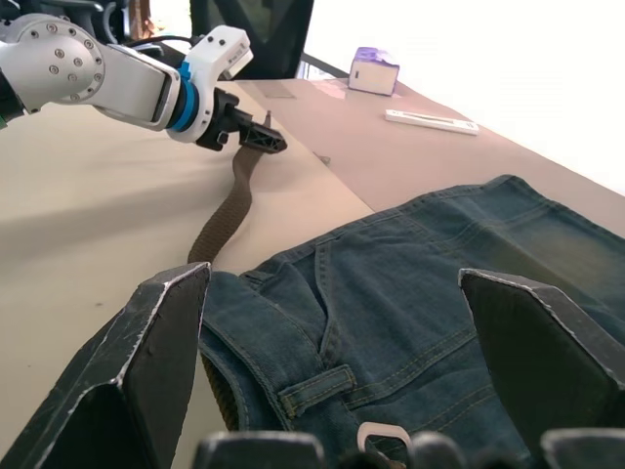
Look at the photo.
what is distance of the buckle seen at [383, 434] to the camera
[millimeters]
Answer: The buckle seen at [383, 434] sits about 208 millimeters away.
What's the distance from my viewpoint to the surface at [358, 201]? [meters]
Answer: 0.430 meters, roughly.
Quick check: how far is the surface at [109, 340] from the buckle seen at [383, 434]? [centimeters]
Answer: Somewhere around 18.4 centimeters.
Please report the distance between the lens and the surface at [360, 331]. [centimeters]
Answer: Roughly 26.4 centimeters from the viewpoint.
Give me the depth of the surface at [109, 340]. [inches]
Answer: About 2.5 inches from the camera.
